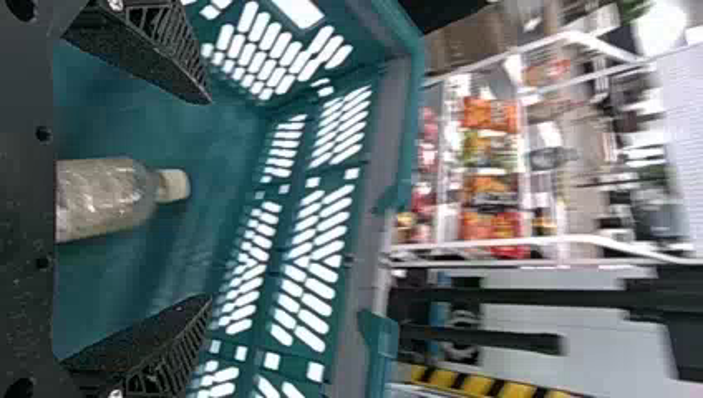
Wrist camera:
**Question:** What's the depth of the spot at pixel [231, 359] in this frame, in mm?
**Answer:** Looks like 339mm.

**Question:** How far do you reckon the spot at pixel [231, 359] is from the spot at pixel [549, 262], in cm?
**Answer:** Around 111.0cm.

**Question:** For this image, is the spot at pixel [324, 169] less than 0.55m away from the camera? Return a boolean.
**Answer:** true

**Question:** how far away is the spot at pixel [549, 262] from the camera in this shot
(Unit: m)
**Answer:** 1.161m or so.

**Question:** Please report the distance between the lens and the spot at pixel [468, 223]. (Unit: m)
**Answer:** 1.289m from the camera.

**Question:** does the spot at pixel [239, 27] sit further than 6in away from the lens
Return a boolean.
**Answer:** true

